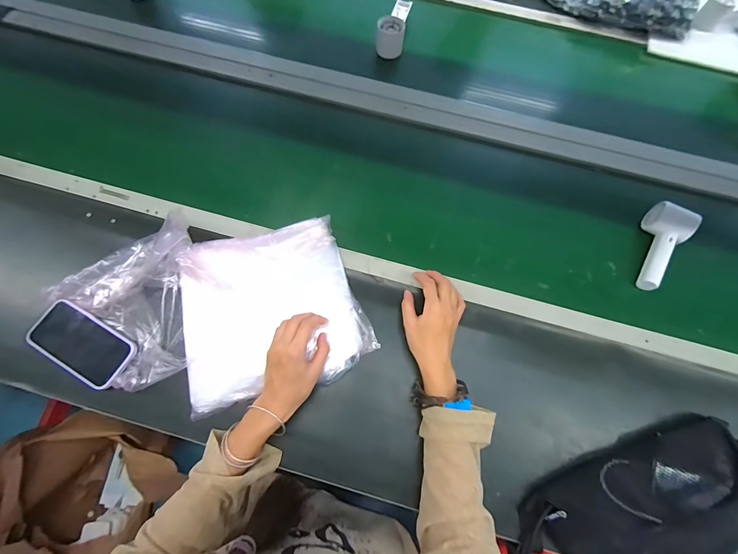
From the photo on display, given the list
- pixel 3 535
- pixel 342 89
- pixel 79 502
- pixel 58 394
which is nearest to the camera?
pixel 58 394

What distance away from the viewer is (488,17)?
0.800m

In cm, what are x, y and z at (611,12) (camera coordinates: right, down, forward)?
(54.8, -59.7, 74.8)

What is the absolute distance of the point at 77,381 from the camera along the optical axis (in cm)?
46.0

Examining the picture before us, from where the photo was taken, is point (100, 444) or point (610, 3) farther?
point (100, 444)

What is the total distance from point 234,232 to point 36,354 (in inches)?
12.68

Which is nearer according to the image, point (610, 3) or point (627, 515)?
point (627, 515)

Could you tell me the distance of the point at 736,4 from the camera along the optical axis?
28.78 inches

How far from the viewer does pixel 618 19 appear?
0.752 meters

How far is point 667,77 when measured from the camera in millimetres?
788

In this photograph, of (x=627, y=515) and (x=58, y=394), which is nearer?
(x=627, y=515)

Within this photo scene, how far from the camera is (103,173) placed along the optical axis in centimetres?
112.1

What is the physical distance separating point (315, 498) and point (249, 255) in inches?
15.44

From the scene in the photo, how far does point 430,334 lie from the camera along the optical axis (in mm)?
471

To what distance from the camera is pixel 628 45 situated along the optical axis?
777 mm

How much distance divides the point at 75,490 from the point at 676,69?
190.5 centimetres

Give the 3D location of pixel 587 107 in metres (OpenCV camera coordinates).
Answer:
(0.598, -0.465, 0.906)

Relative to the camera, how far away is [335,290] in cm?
50.8

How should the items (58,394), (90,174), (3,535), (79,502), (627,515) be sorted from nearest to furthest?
1. (627,515)
2. (58,394)
3. (3,535)
4. (79,502)
5. (90,174)

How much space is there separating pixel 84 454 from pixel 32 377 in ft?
2.323

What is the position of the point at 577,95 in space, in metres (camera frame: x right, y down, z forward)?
(0.564, -0.490, 0.892)

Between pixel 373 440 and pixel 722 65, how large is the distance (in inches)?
42.64

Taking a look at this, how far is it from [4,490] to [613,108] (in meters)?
1.803
